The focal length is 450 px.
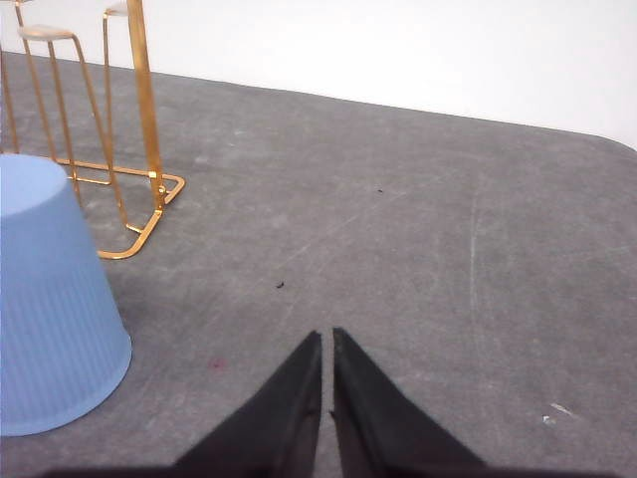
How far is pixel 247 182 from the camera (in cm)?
43.1

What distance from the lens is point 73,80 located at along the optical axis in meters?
0.612

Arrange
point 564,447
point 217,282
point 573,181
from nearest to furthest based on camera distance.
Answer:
point 564,447 < point 217,282 < point 573,181

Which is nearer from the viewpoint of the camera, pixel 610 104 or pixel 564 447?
pixel 564 447

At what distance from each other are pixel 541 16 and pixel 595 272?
40.3 cm

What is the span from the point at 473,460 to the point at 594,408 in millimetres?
236

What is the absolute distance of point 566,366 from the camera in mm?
280

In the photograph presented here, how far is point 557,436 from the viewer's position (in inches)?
9.34

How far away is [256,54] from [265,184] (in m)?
0.324

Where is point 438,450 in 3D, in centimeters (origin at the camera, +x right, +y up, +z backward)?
(1.7, -3.3, -7.0)

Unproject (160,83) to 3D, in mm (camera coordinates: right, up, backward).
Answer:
(-238, 221, -646)

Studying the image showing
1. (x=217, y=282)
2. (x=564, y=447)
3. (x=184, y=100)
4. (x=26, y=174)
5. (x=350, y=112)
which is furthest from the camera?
(x=350, y=112)

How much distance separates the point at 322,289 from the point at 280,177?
17.0cm

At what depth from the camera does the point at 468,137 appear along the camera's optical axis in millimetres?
608

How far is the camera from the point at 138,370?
0.242 meters

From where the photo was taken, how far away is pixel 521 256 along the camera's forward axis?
379mm

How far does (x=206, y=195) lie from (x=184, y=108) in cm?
22.9

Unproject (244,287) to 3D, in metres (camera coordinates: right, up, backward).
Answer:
(-0.056, -0.034, -0.306)

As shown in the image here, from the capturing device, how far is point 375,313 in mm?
301

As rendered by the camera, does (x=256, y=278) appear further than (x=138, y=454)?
Yes

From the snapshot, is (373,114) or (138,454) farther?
(373,114)

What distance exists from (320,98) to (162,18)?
25.2cm

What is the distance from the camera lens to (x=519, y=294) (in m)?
0.335
